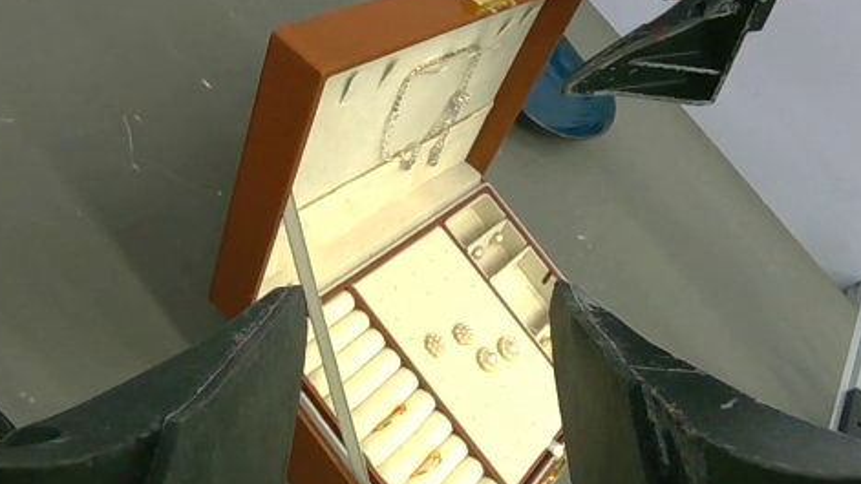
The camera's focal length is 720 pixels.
**Question:** Do you know how far the fingertips are from the brown box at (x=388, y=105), in meters?
**Answer:** 0.226

